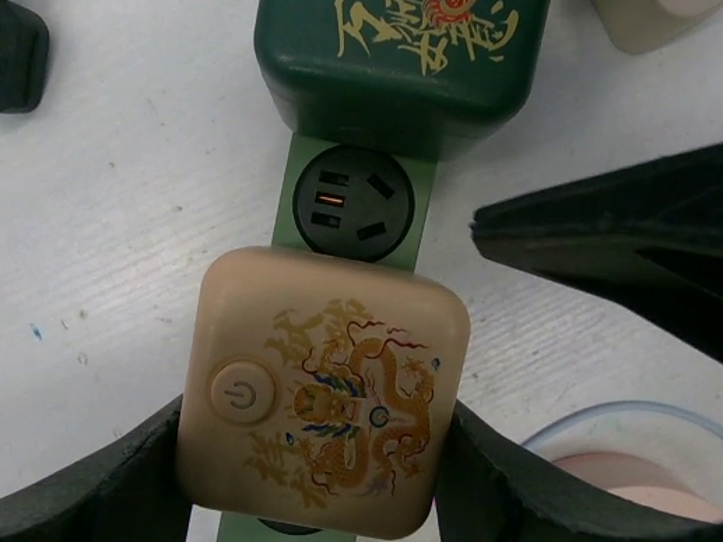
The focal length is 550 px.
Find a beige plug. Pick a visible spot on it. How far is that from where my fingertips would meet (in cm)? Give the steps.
Where the fingertips would meet: at (318, 399), depth ≈ 14.8 cm
Beige plug: at (323, 389), depth ≈ 11.1 cm
Ahead = object depth - fingertip depth = 11.1 - 14.8 = -3.7 cm
Right of the fingertips ≈ 0.3 cm
Down from the fingertips ≈ -0.8 cm
Total distance = √(ahead² + right² + down²) = √((-3.7)² + 0.3² + (-0.8)²) = 3.8 cm
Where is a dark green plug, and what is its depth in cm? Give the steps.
Location: (403, 39)
Opposite edges: (260, 64), (533, 64)
Apparent span = 533 - 260 = 273 px
Real span ≈ 5.4 cm
Depth = focal length × real span / apparent span = 550 × 5.4 / 273 = 10.9 cm
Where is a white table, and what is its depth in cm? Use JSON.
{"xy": [102, 277], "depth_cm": 19.7}
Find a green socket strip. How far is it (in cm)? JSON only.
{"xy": [288, 189], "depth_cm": 15.7}
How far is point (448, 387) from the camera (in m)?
0.113
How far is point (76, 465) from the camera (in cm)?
9.5
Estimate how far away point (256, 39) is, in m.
0.109
